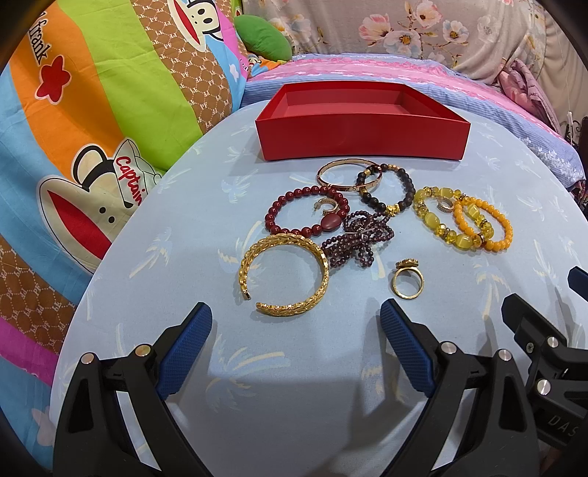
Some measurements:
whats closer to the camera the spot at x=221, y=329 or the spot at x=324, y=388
the spot at x=324, y=388
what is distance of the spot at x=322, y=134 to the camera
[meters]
~0.213 m
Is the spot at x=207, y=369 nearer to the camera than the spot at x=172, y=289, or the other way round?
the spot at x=207, y=369
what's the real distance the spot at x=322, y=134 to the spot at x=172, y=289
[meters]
~0.198 m
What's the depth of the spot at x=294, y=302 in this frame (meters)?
~0.131 m
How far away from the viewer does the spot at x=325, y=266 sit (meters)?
~0.136 m
